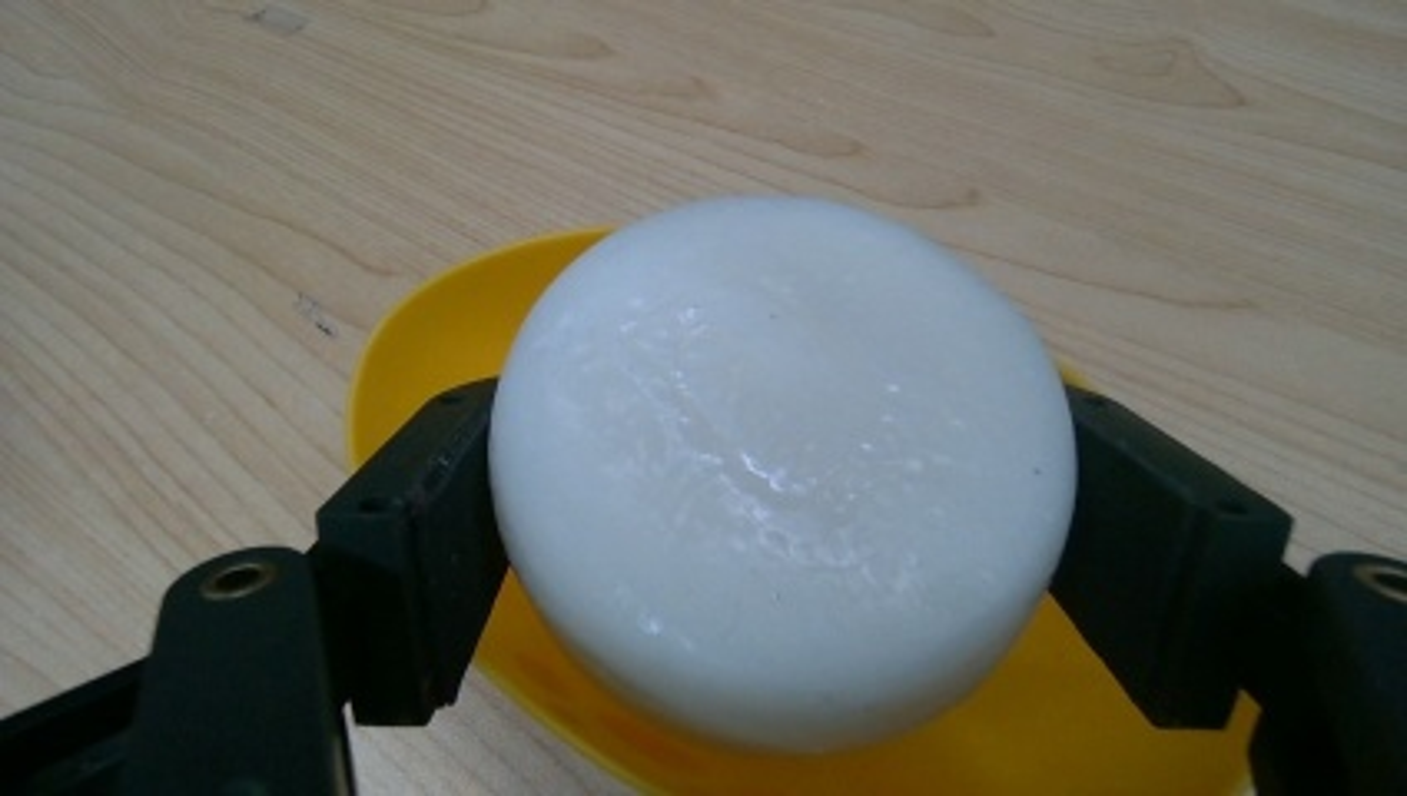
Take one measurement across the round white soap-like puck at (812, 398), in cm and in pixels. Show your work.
Physical size ≈ 5.9 cm
Opposite edges: (657, 710), (899, 226)
Size in the image = √((899 - 657)² + (710 - 226)²) = 541 px
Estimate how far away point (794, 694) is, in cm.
6.3
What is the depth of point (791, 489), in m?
0.069
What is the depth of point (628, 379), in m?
0.074
